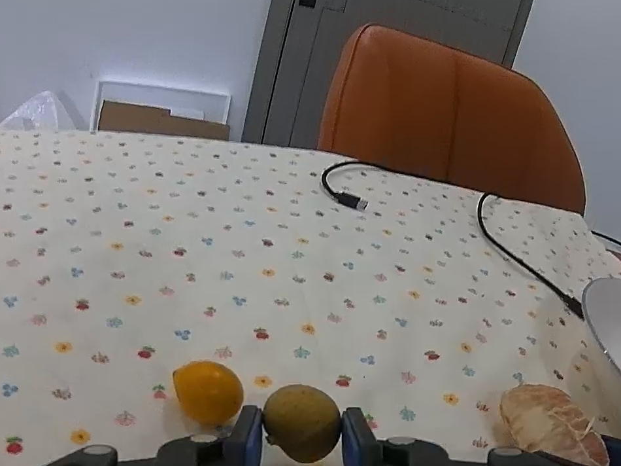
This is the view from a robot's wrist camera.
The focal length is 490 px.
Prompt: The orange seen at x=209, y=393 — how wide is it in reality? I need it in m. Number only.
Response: 0.024

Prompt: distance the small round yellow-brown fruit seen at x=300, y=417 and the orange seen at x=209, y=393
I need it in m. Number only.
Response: 0.044

